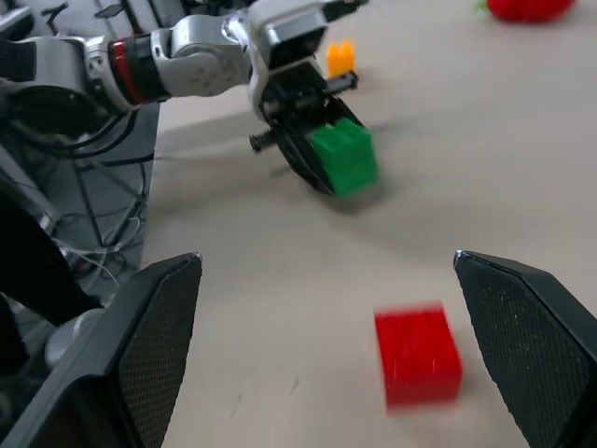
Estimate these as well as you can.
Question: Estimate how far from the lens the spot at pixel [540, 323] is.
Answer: The depth is 68 millimetres.

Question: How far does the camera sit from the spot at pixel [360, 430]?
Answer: I'd estimate 161 millimetres.

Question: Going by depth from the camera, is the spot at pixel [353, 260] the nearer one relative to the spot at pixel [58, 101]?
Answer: Yes.

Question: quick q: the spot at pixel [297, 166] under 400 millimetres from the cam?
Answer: Yes.

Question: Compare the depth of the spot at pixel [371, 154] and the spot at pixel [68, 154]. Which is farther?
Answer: I'd go with the spot at pixel [68, 154].

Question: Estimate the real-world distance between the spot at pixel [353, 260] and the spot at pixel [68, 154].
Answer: Best guess: 305 millimetres.

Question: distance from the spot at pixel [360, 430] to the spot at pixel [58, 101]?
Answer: Around 329 millimetres, point to point.

